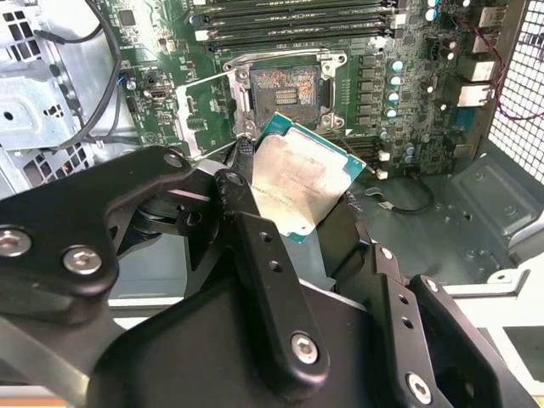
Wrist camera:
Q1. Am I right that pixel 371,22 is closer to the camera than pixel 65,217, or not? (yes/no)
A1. No

